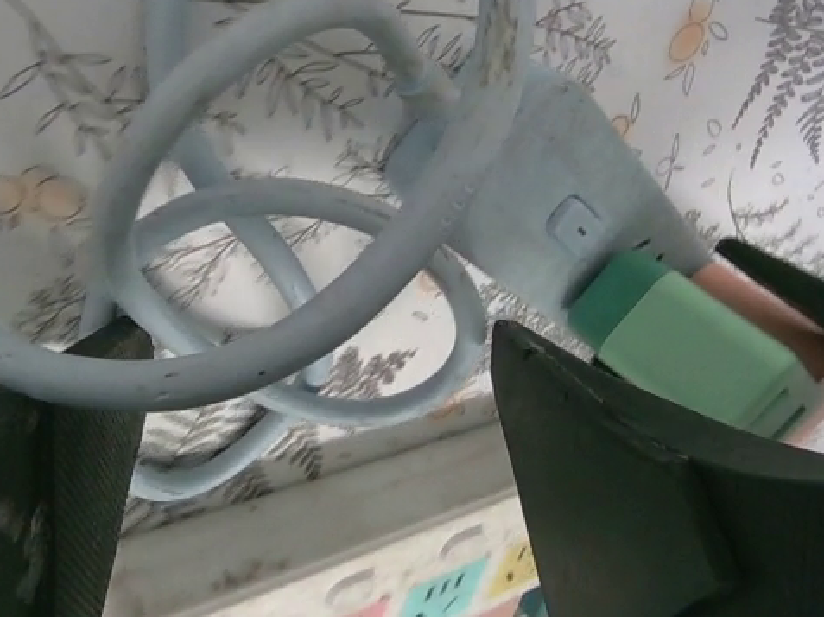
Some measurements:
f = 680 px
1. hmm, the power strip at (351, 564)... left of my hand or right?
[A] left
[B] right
B
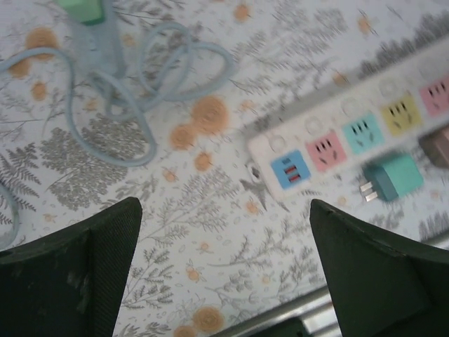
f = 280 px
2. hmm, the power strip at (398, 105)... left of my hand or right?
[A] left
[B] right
B
